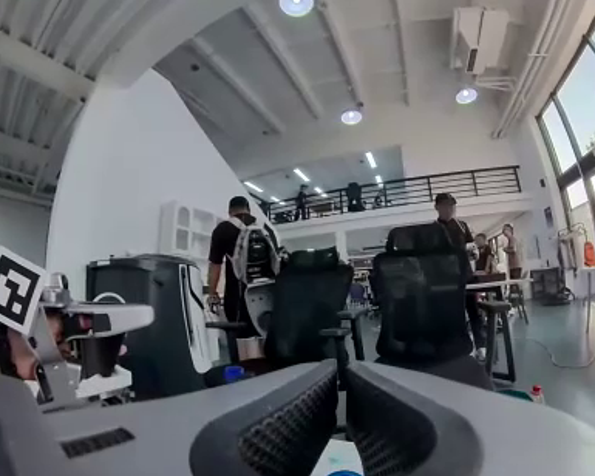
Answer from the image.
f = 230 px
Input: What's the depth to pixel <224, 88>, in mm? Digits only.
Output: 6013
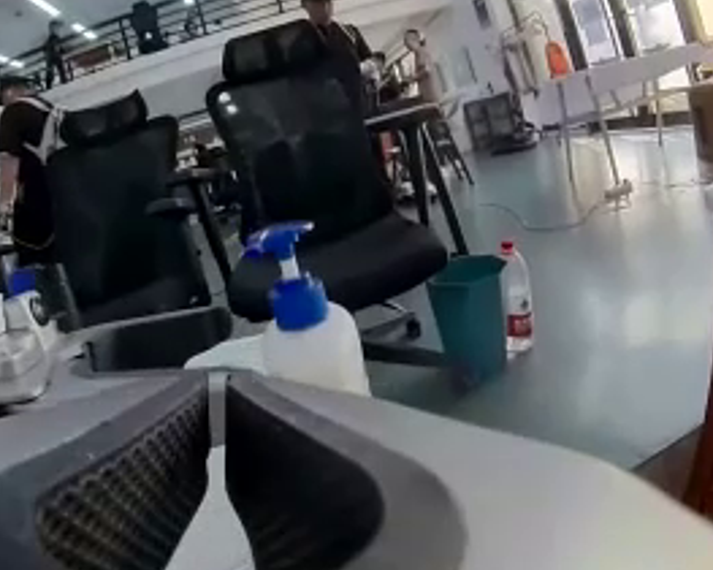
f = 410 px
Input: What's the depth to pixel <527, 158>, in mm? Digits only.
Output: 4711
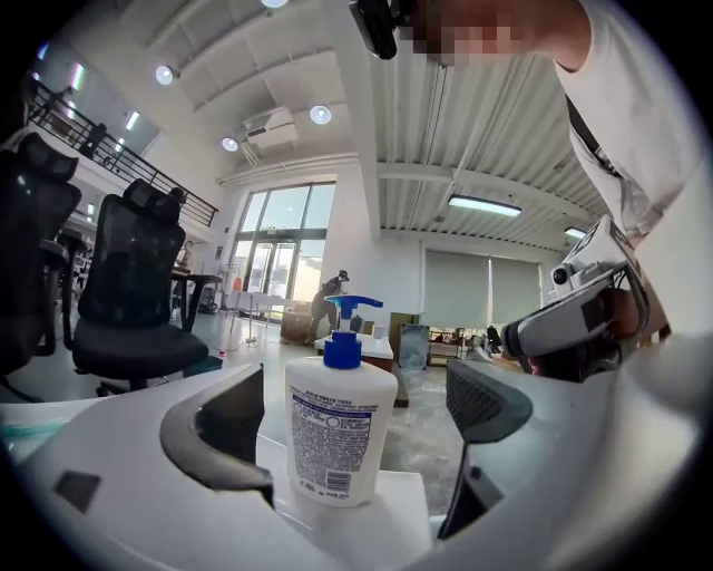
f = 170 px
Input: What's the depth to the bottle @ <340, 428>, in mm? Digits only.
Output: 101
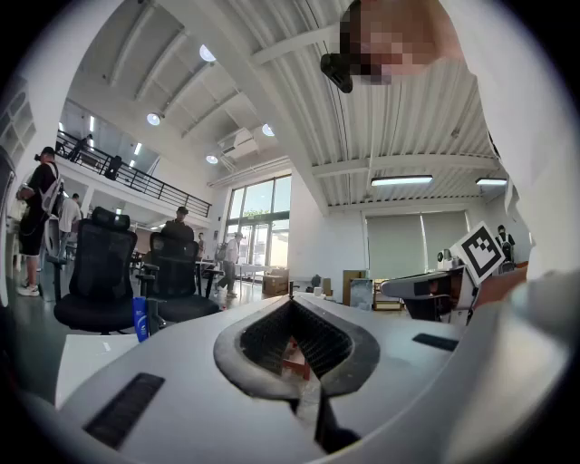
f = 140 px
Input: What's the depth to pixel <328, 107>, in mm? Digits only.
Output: 1376
